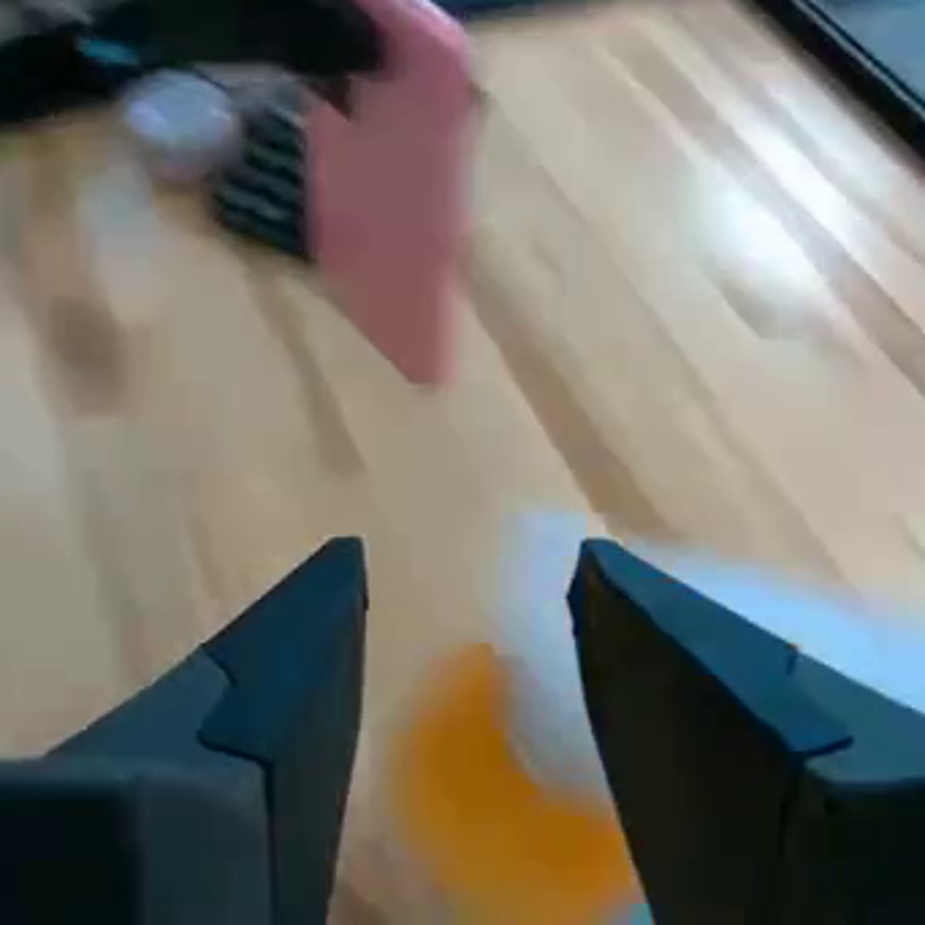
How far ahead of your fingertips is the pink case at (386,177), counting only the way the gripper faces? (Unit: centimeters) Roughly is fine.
18 centimeters
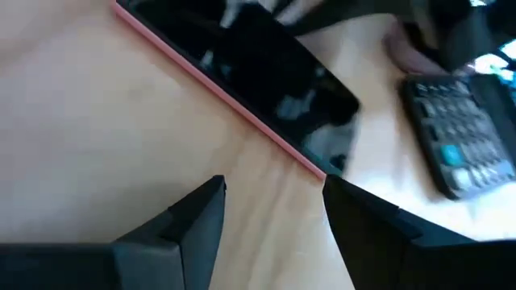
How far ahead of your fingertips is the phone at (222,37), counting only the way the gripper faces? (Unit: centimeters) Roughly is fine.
5 centimeters
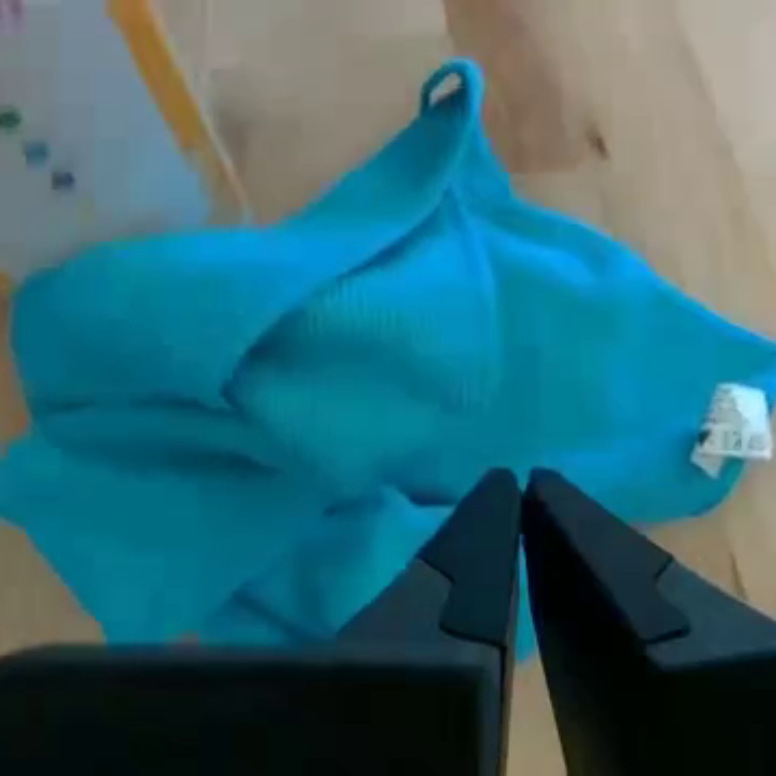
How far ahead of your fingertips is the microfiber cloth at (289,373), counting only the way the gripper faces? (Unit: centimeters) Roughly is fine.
8 centimeters
